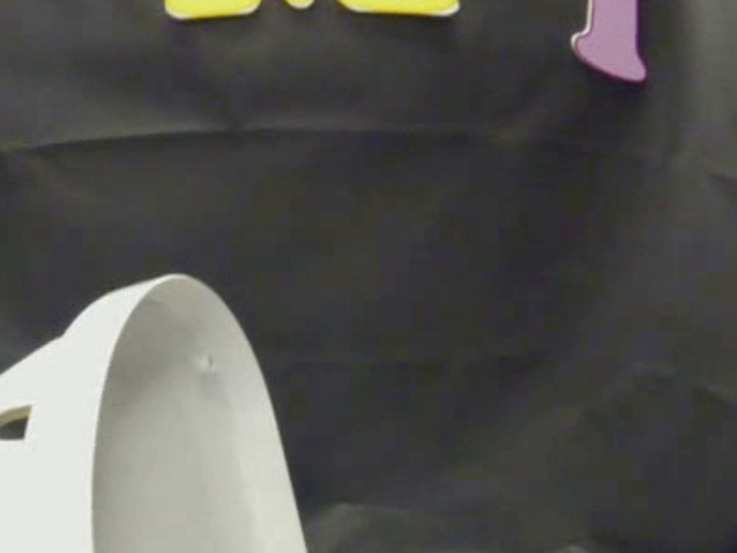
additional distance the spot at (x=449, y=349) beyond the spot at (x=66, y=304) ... 13.3cm
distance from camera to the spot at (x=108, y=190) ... 81.6cm
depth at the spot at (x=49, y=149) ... 77.9cm
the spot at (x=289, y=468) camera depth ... 101.2cm
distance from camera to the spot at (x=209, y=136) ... 82.0cm
